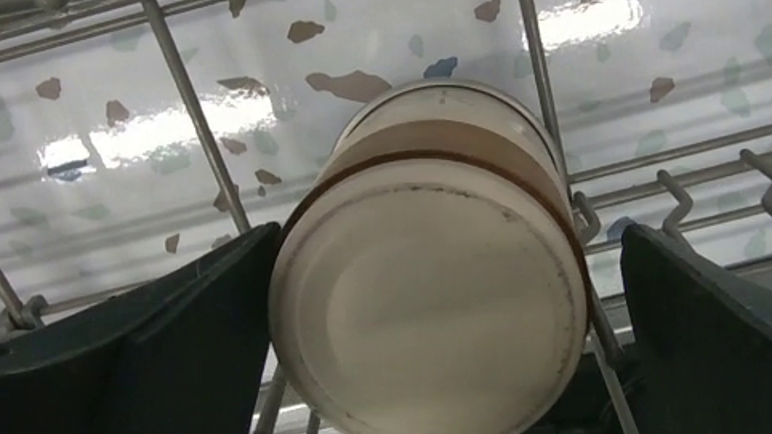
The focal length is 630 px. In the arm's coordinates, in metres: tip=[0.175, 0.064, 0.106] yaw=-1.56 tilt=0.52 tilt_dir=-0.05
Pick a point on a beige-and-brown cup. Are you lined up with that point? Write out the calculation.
Beige-and-brown cup: pixel (431, 284)
Spot straight below the gripper: (451, 240)
Error right in the image ≈ -0.005 m
Error up in the image ≈ 0.007 m, after correcting for the viewing angle (in raw pixels, the point is below the landing spot)
Image right, in the arm's axes = (cos(yaw), sin(yaw)) = (cos(-1.56), sin(-1.56)) = (0.011, -1.000)
Image up, in the arm's axes = (-sin(yaw), cos(yaw)) = (1.000, 0.011)
Move = error right * image right + error up * image up = -0.005 * (0.011, -1.000) + 0.007 * (1.000, 0.011) = (0.007, 0.005) m
Target = tip + move = (0.175, 0.064) + (0.007, 0.005) = (0.182, 0.069) m
Distance to move = sqrt(0.007^2 + 0.005^2) = 0.009 m
Lined up (within 0.02 m)? 0.009 < 0.02, so yes
